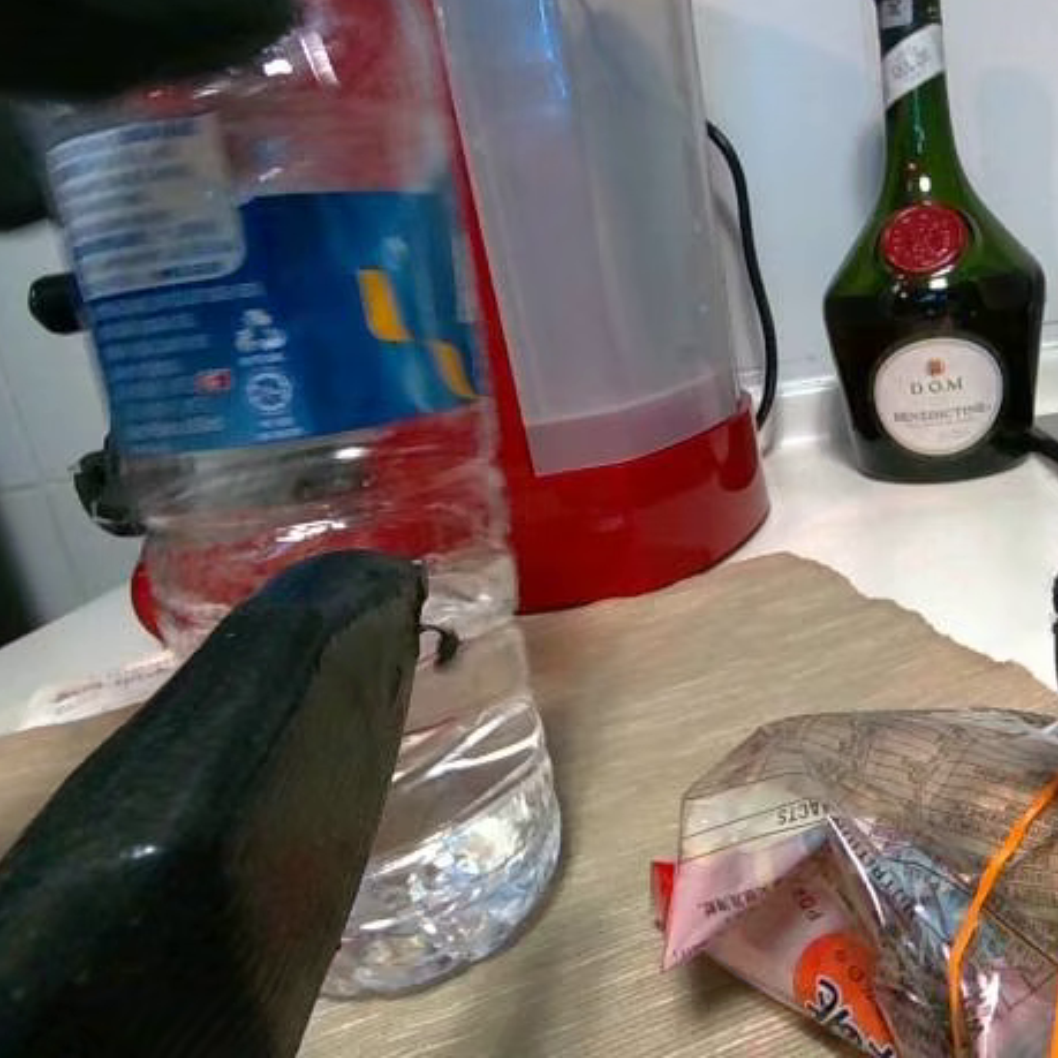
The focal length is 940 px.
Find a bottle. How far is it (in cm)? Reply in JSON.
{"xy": [261, 210], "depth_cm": 12.6}
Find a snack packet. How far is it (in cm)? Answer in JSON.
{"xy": [911, 874], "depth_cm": 11.5}
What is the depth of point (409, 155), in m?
0.14
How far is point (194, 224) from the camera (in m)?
0.12
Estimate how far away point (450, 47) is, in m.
0.30
